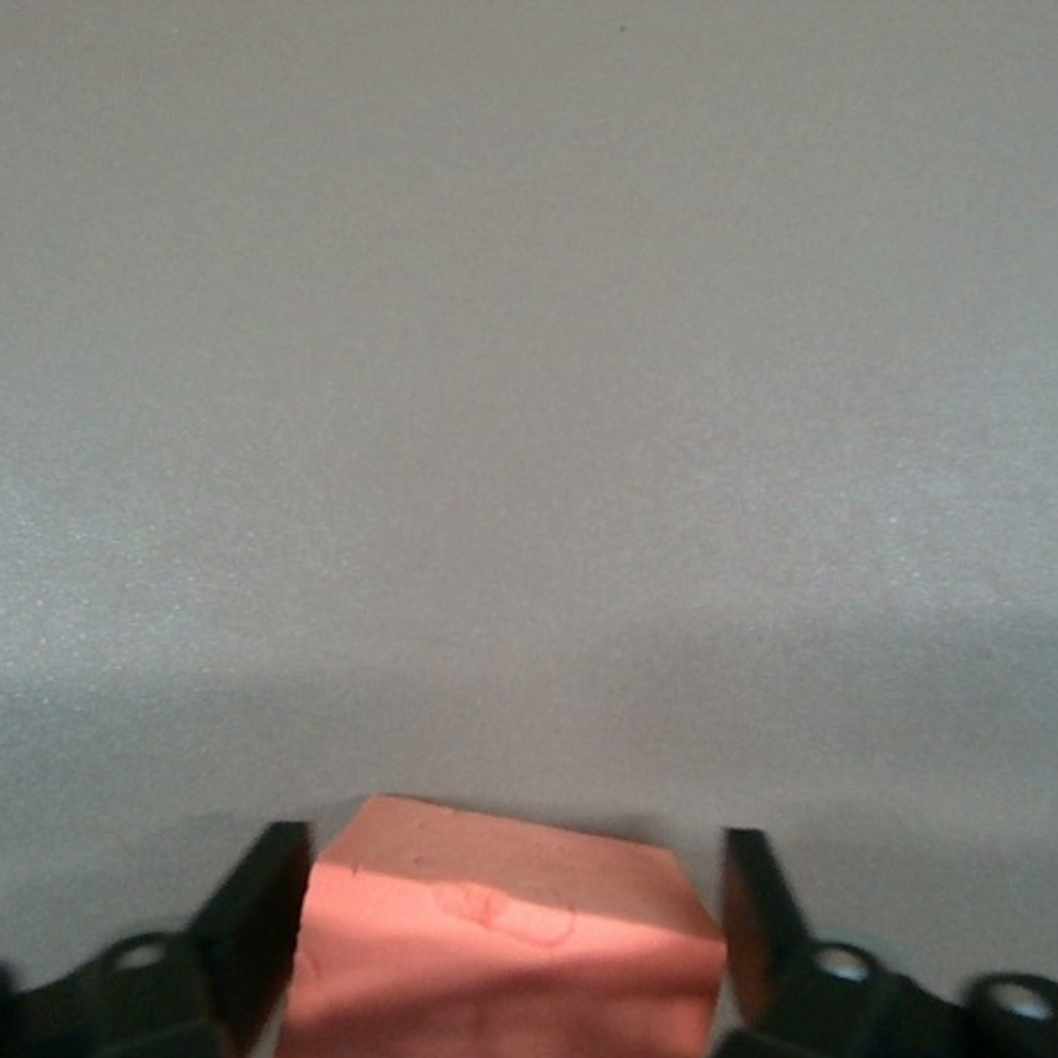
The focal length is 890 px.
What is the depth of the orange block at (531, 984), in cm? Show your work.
Actual span ≈ 5.7 cm
Edges: (301, 941), (711, 1018)
Span in the image = √((711 - 301)² + (1018 - 941)²) = 417 px
Distance from the camera = focal length × actual span / span in the image = 890 × 5.7 / 417 = 12.2 cm
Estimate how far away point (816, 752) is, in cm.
18.2
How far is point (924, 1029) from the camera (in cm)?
10.5
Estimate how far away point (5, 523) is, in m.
0.18
